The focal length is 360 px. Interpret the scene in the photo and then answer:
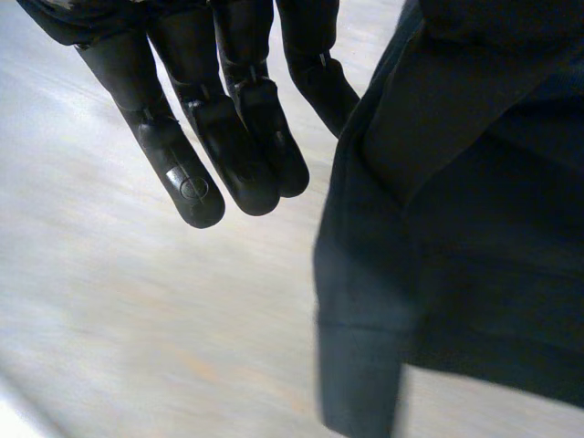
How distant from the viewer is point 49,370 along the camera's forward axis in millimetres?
616

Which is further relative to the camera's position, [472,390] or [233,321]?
[233,321]

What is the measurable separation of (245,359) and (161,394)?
0.148 m

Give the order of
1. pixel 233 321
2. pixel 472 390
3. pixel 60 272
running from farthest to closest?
pixel 60 272
pixel 233 321
pixel 472 390

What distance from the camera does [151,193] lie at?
0.658 meters

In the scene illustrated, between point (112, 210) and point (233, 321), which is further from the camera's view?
point (112, 210)

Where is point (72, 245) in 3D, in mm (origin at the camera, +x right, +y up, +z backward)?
(-416, -45, -671)

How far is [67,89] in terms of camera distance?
30.43 inches

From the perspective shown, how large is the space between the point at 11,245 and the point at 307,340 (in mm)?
618

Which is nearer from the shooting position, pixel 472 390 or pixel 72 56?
pixel 472 390

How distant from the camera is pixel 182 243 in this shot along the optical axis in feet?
2.026

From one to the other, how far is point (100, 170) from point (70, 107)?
0.605 ft

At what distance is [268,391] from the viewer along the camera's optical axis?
0.525 m

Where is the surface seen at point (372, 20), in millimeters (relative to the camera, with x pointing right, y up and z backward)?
(144, 365, -643)

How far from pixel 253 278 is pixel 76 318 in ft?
1.102

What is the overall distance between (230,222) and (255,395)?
0.898 feet

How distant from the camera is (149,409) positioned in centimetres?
55.9

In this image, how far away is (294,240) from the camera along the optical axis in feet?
1.882

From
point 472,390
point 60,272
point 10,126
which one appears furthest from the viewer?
point 10,126

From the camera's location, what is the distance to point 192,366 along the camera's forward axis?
56.0 centimetres

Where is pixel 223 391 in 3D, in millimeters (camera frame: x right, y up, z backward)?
(-106, -256, -540)

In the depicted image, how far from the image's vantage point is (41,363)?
0.623 metres

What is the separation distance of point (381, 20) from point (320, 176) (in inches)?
12.30
